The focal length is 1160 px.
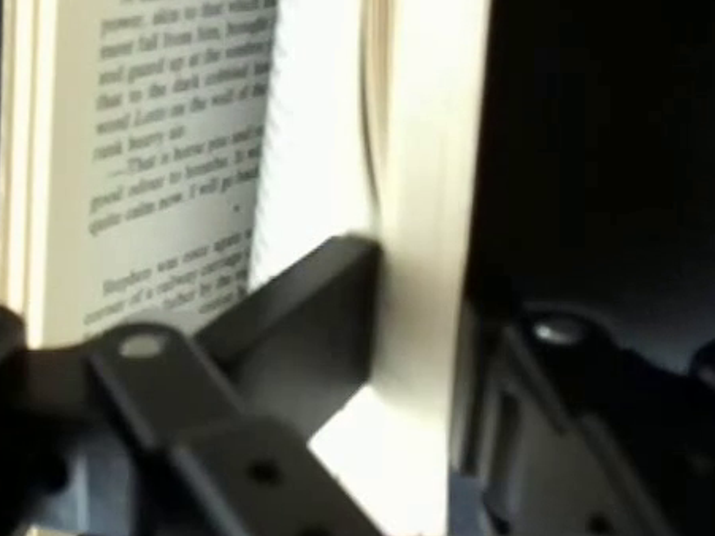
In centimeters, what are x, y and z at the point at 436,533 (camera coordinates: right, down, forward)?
(0.6, 2.0, 9.3)

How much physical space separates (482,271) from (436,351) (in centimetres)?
1.2

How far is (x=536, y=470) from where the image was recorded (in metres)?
0.125

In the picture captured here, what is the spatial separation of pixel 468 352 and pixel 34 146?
6.2 cm

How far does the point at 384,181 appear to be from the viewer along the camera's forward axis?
148mm

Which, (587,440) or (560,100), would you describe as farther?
(560,100)

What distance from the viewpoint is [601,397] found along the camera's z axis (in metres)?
0.120

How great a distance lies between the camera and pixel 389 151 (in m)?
0.145

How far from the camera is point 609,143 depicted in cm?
23.1

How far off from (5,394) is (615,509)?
0.187 ft

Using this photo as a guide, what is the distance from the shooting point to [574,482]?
0.112m

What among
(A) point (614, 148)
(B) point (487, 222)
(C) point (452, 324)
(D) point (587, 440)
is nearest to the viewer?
(D) point (587, 440)

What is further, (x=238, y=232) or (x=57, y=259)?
(x=238, y=232)

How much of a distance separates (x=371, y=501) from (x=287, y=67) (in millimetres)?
93

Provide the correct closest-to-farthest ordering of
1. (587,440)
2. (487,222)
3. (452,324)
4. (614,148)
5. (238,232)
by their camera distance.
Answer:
(587,440) < (452,324) < (238,232) < (614,148) < (487,222)

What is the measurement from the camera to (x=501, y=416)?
135 mm

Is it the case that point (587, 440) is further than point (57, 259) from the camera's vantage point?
No

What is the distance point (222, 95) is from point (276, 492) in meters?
0.086

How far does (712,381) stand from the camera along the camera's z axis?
0.417ft

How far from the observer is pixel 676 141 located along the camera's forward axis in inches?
8.78

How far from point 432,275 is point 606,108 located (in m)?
0.092

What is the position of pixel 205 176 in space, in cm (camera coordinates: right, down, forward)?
(-2.3, -1.4, 17.3)

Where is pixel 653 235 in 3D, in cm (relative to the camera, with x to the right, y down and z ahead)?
(5.4, -0.7, 23.0)
